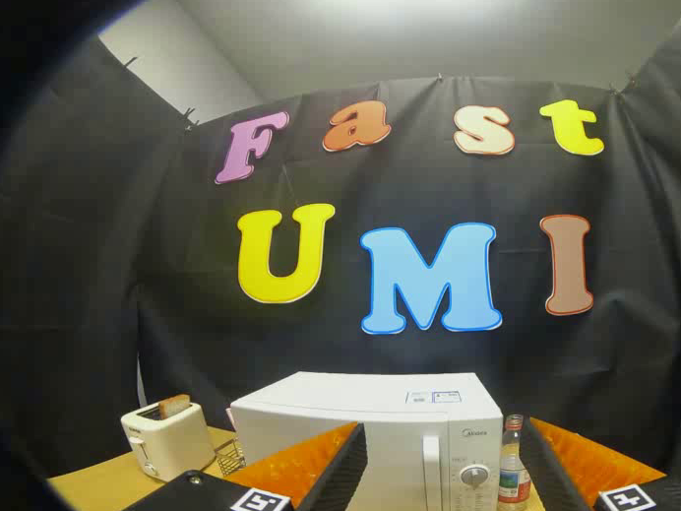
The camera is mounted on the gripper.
### How much distance lies between the spot at column 555, row 397 and the spot at column 298, row 260, point to point, in cm?
78.8 cm

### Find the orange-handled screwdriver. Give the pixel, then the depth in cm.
Orange-handled screwdriver not found

